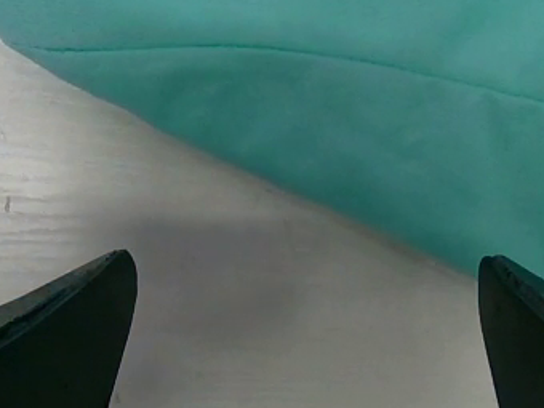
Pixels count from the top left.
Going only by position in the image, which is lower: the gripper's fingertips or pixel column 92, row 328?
pixel column 92, row 328

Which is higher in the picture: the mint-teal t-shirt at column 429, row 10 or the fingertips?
the mint-teal t-shirt at column 429, row 10

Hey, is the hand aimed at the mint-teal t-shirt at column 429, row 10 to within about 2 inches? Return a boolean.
true

